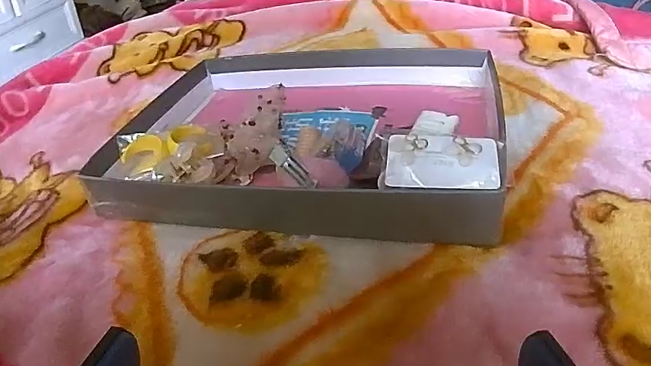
Q: Drawing a vertical divider line midway between the beaded charm and the white earring card near x=441, y=161, which side of it is the white earring card near x=441, y=161 on, left or right?
A: Right
Q: Put a dot at the midpoint of the white earring card near x=441, y=161 and the beaded charm: is the white earring card near x=441, y=161 to the dot's right or left?
A: Right
